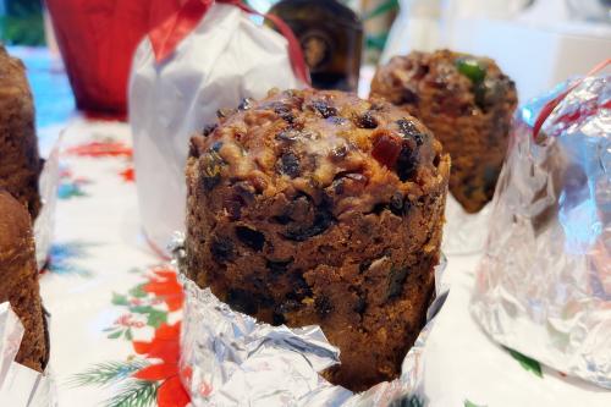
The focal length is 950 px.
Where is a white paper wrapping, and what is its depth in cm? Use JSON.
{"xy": [193, 104], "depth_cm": 48.7}
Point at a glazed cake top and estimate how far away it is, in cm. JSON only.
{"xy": [320, 148], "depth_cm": 36.6}
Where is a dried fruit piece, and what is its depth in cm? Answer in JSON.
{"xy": [212, 169], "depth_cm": 37.6}
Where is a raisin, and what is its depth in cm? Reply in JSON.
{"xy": [312, 229], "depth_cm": 36.5}
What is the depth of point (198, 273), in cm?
39.8
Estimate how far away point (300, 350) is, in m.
0.364
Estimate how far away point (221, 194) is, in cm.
37.3
